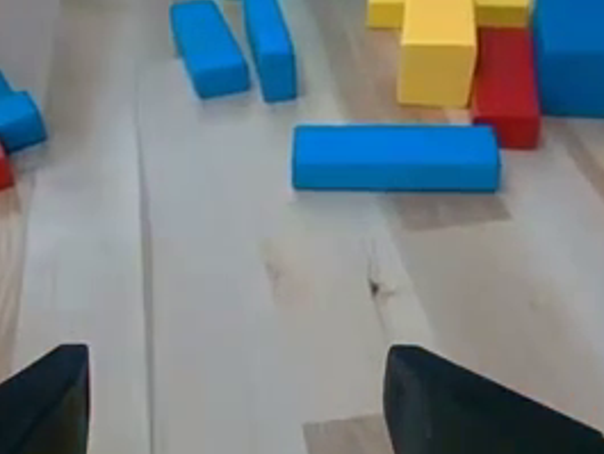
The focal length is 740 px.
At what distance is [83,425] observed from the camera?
0.094 metres

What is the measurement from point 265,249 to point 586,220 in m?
0.113

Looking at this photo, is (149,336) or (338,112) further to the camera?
(338,112)

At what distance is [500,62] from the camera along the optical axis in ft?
1.085

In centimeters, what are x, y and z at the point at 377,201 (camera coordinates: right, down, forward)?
(2.7, -0.9, 28.7)

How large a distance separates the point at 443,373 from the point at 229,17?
34.3cm

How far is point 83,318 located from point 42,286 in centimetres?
2.4

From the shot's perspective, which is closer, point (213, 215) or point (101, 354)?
point (101, 354)

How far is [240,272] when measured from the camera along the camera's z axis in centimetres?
25.7

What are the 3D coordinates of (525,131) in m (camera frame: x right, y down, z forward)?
(0.084, -0.037, 0.305)

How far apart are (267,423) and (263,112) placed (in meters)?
0.163

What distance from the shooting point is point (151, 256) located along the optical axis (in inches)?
10.36

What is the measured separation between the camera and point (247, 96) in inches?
13.56

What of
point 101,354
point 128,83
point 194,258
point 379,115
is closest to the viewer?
point 101,354

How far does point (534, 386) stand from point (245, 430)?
0.274 ft

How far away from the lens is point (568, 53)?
311mm

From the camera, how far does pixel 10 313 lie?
0.241m

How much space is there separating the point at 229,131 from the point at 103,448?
0.162m

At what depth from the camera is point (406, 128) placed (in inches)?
11.54

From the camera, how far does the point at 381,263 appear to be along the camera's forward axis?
0.262 meters

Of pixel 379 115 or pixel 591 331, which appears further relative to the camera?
pixel 379 115

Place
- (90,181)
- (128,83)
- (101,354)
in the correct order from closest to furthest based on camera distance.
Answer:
(101,354), (90,181), (128,83)

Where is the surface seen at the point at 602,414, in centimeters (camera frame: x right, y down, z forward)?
(8.1, 5.1, 21.6)
